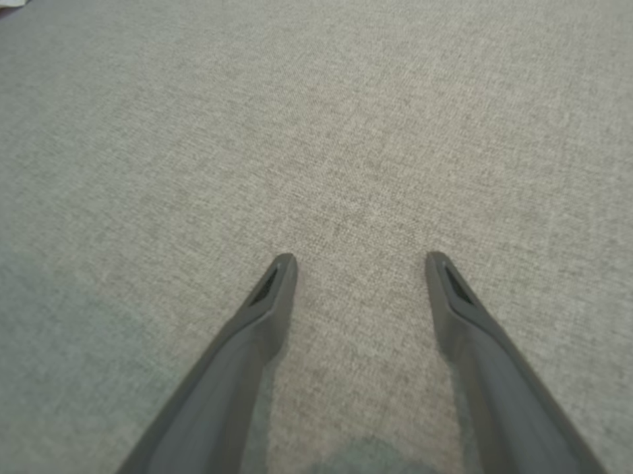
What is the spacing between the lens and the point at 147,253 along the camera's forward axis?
11.4 centimetres

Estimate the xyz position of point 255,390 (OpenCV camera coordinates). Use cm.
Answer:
(-1.4, 3.6, 7.7)

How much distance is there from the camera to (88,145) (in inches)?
5.77

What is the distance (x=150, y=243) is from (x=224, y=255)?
2.8 centimetres

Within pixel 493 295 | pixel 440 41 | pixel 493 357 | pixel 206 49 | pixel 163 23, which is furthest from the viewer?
pixel 163 23

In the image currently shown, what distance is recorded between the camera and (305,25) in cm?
17.0

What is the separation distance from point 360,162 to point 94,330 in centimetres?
10.2

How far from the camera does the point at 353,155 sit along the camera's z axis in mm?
119

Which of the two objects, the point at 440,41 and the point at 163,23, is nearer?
the point at 440,41

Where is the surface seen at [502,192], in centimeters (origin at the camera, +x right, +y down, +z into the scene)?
(6.1, -1.5, 10.1)

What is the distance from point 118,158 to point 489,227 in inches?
5.64

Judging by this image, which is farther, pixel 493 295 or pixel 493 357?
pixel 493 295

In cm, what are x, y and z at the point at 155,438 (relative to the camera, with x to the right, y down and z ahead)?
(-2.7, 3.4, 5.7)

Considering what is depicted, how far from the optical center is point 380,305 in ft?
0.30

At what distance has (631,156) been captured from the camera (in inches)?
3.93

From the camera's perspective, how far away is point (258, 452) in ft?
0.27

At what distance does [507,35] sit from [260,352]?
0.574ft

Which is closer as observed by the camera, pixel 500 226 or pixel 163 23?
pixel 500 226

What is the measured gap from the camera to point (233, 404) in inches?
2.61

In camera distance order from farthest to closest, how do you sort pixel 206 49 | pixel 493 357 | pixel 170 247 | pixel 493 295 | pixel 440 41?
1. pixel 206 49
2. pixel 440 41
3. pixel 170 247
4. pixel 493 295
5. pixel 493 357

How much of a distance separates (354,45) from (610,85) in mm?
112

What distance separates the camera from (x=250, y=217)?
11.3 centimetres

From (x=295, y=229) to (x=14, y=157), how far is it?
0.14 metres
